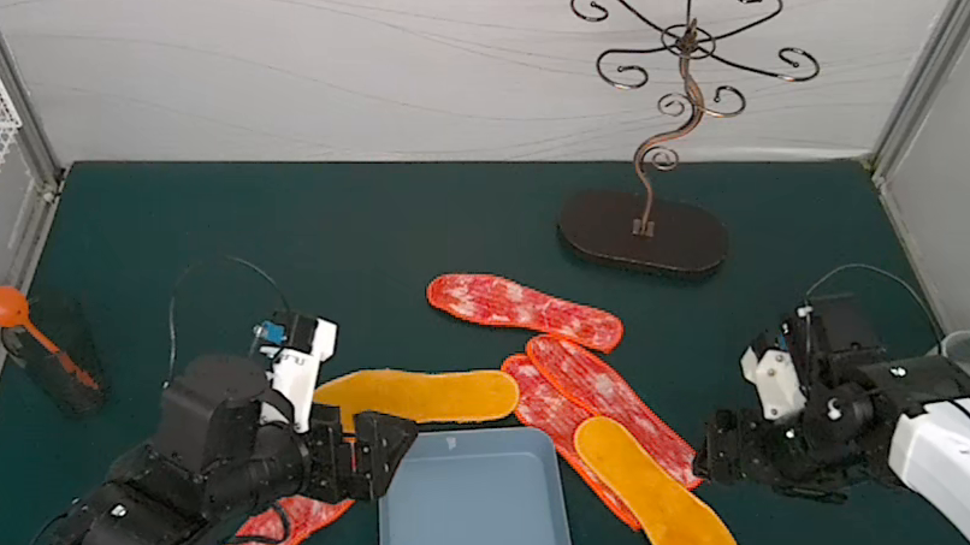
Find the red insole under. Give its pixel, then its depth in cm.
(537, 407), 99.5 cm
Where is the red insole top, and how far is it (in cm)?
(469, 297), 109.2 cm
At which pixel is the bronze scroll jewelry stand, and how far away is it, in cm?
(624, 226), 115.4 cm
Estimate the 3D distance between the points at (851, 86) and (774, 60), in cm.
35.4
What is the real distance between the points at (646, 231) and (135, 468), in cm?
75.1
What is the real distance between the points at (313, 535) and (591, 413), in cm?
33.1
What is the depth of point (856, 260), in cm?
115.0
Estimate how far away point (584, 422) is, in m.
0.97
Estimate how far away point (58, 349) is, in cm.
94.1
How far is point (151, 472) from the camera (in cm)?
60.0
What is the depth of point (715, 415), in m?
0.79
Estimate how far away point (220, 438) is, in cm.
59.5
